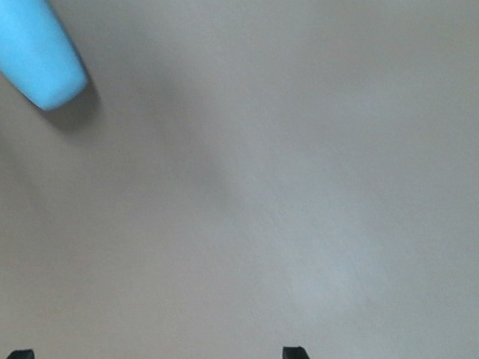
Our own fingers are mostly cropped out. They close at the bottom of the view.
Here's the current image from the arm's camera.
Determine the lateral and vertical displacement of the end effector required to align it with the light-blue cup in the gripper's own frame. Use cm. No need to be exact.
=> Left by 14 centimeters, up by 20 centimeters.
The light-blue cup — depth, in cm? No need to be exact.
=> About 35 centimeters.
